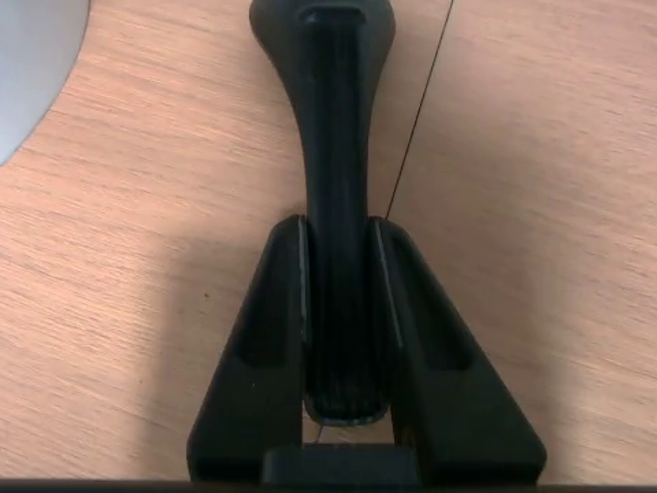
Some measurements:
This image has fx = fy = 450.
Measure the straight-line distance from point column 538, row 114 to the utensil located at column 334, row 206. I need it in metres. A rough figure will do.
0.07 metres.
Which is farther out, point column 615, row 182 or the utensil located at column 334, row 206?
Point column 615, row 182.
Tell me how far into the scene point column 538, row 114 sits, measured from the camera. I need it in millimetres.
139 millimetres.
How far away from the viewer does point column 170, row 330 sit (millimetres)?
112 millimetres.
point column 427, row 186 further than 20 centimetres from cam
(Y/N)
N.
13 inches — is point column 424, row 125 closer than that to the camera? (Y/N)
Y.
